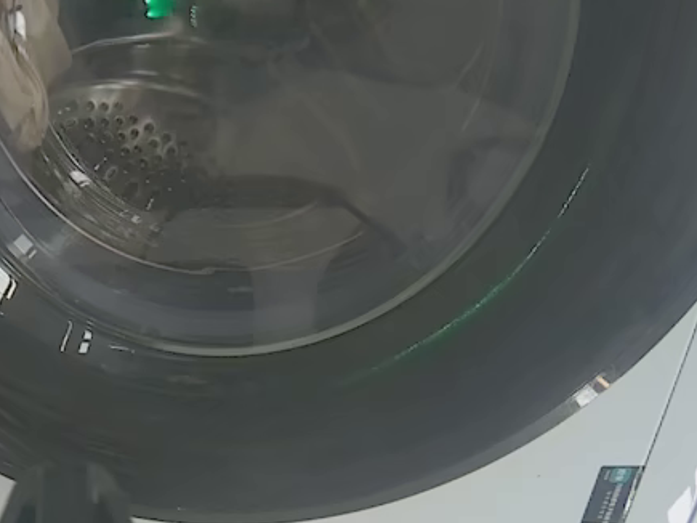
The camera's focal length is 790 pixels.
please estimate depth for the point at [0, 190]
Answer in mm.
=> 390mm
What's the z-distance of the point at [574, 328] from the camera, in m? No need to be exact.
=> 0.39m
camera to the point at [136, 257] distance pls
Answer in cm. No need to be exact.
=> 43cm
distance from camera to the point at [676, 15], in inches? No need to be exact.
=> 14in
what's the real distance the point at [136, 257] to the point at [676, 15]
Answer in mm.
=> 257mm
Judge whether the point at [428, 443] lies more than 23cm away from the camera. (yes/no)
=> yes
